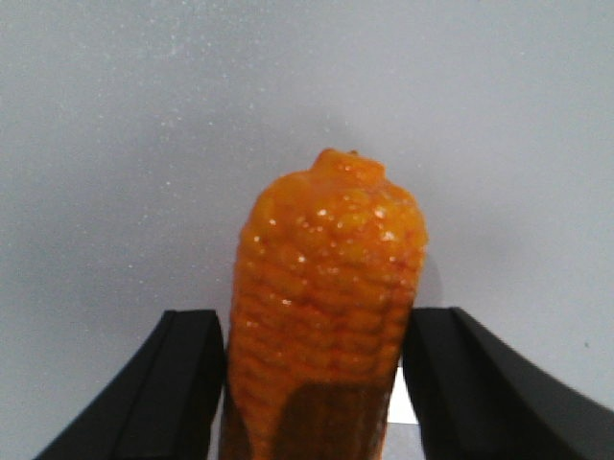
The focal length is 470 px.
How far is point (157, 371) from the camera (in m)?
0.091
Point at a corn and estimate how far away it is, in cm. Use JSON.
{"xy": [333, 241], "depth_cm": 9.7}
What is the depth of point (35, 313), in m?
0.147
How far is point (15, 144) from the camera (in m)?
0.144
